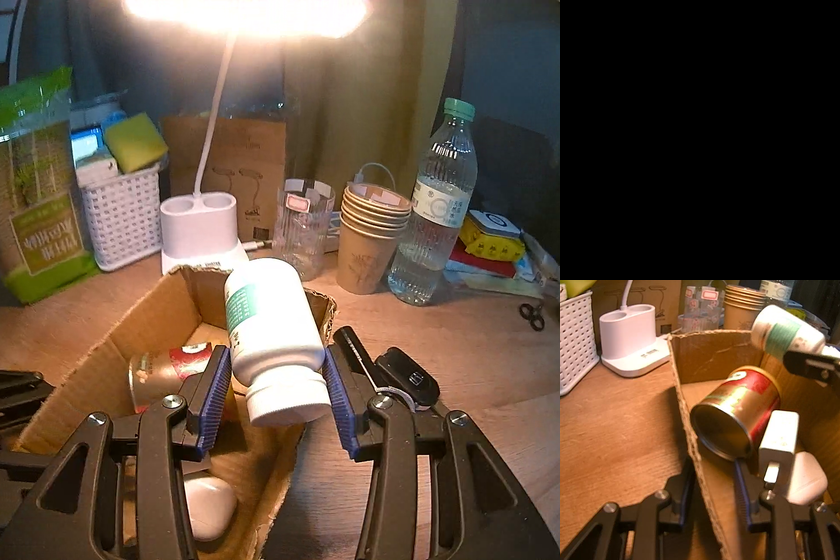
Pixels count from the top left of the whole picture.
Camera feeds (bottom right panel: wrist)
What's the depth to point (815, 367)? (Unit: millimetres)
Roughly 85mm from the viewpoint.

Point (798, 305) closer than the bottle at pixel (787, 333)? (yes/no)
No

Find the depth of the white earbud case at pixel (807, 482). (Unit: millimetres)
The camera is 104mm from the white earbud case at pixel (807, 482).

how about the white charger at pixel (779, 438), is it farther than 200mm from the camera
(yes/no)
No

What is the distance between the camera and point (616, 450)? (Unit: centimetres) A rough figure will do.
About 14cm.

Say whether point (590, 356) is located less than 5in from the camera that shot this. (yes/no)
No

